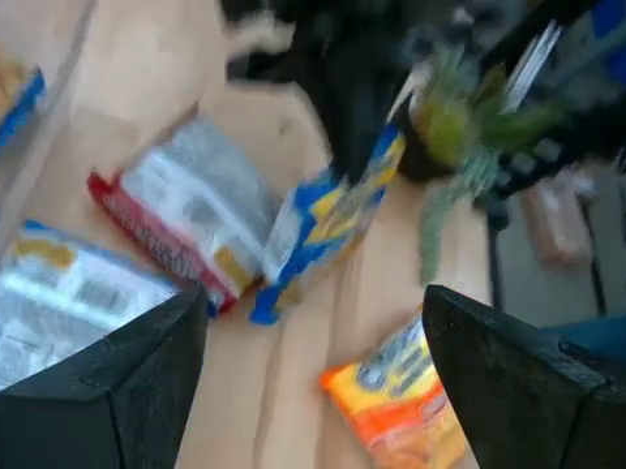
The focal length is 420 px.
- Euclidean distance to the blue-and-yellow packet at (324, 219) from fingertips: 14.3 cm
